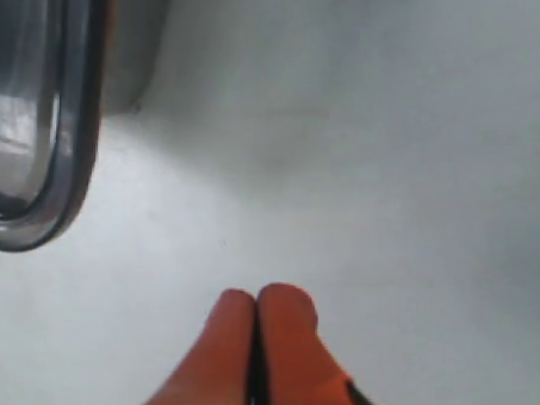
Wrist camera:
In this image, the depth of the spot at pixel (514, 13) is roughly 0.14 m.
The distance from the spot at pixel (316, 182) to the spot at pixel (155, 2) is 0.08 m.
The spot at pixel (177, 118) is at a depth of 0.21 m.
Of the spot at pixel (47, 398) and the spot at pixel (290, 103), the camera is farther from the spot at pixel (47, 398).
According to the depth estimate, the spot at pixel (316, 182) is 0.18 m from the camera.
